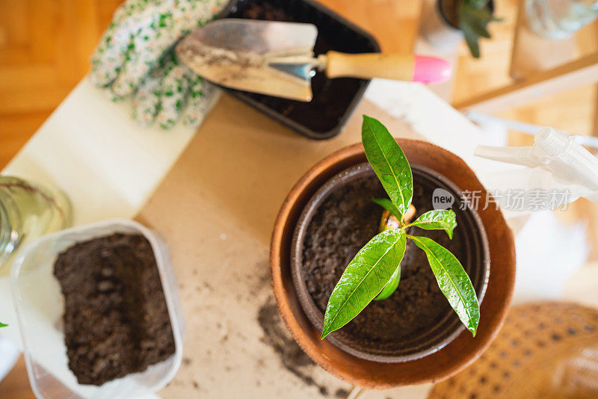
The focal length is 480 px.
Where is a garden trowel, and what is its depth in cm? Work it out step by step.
Location: (288, 59)
Opposite edges: (176, 48), (450, 72)
Apparent span = √((450 − 176)² + (72 − 48)²) = 275 px
Actual span ≈ 27.2 cm
Distance = focal length × actual span ÷ apparent span = 480 × 27.2 ÷ 275 = 47.5 cm
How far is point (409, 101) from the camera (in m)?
0.509
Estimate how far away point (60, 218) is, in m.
0.488
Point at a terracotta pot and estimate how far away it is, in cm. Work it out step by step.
Location: (431, 361)
Opposite edges: (272, 235), (503, 316)
Apparent span = √((503 − 272)² + (316 − 235)²) = 245 px
Actual span ≈ 19.2 cm
Distance = focal length × actual span ÷ apparent span = 480 × 19.2 ÷ 245 = 37.6 cm
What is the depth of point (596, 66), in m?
0.429
